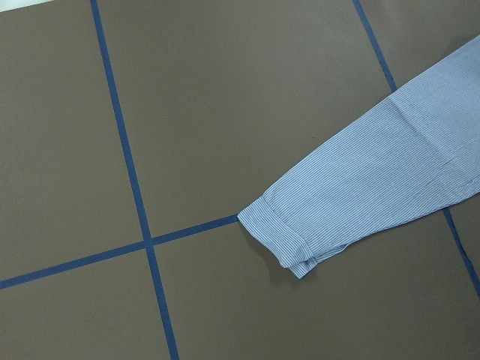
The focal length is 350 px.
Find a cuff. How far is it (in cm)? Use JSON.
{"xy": [259, 219], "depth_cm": 46.4}
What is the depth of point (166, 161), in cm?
48.0
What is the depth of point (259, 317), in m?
0.438
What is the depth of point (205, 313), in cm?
43.6
